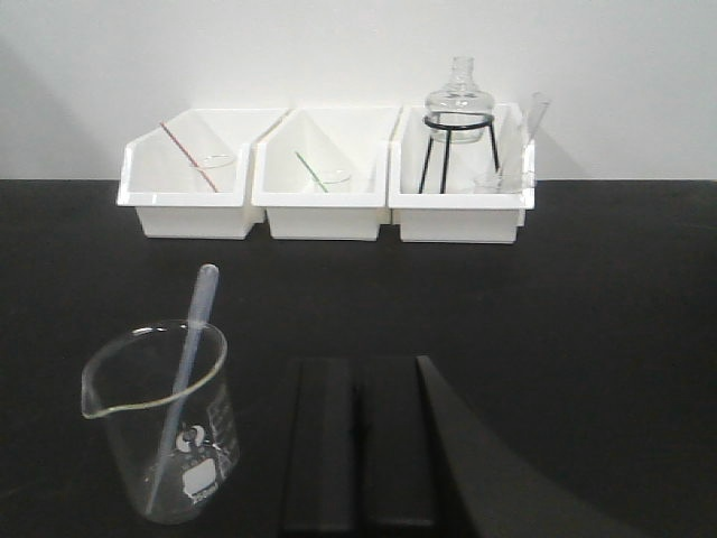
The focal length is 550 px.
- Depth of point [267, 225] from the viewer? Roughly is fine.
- 70 centimeters
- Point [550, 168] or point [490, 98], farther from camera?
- point [550, 168]
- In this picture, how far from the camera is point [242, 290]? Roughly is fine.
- 56 centimeters
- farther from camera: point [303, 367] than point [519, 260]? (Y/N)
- N
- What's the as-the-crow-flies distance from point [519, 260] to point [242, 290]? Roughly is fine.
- 29 centimeters
